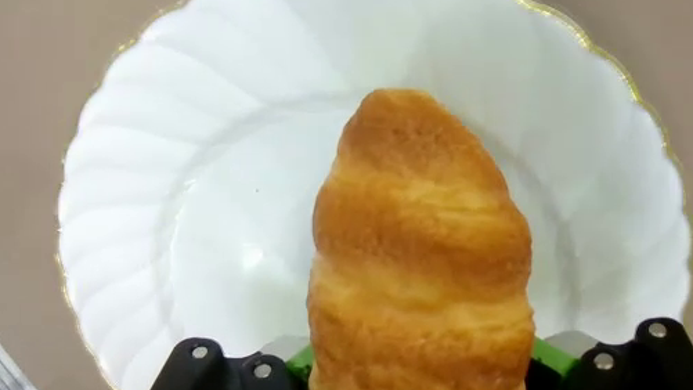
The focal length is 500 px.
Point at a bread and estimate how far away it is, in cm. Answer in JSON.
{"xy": [422, 280], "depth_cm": 9.2}
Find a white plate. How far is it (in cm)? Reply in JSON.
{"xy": [202, 188], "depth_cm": 15.3}
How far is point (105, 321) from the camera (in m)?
0.17
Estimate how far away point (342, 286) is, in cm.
9.6
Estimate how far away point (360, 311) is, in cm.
9.2
